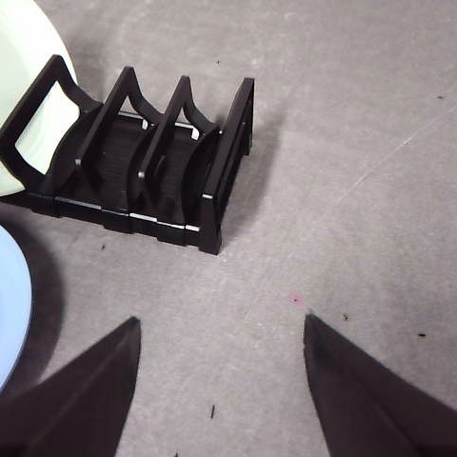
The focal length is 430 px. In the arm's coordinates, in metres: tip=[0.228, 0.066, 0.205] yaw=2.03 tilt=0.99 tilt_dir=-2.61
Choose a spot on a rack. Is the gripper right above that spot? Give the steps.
Rack: at (141, 171)
Spot straight below the gripper: (245, 440)
Error right in the image ~ -0.064 m
Error up in the image ~ 0.151 m
Image right, in the arm's axes = (cos(yaw), sin(yaw)) = (cos(2.03), sin(2.03)) = (-0.443, 0.896)
Image up, in the arm's axes = (-sin(yaw), cos(yaw)) = (-0.896, -0.443)
Move = error right * image right + error up * image up = -0.064 * (-0.443, 0.896) + 0.151 * (-0.896, -0.443) = (-0.107, -0.124) m
Goal = tip + move = (0.228, 0.066) + (-0.107, -0.124) = (0.121, -0.058) m
Distance to move = sqrt((-0.107)**2 + (-0.124)**2) = 0.164 m
Lined up (within 0.02 m)? 0.164 >= 0.02, so no
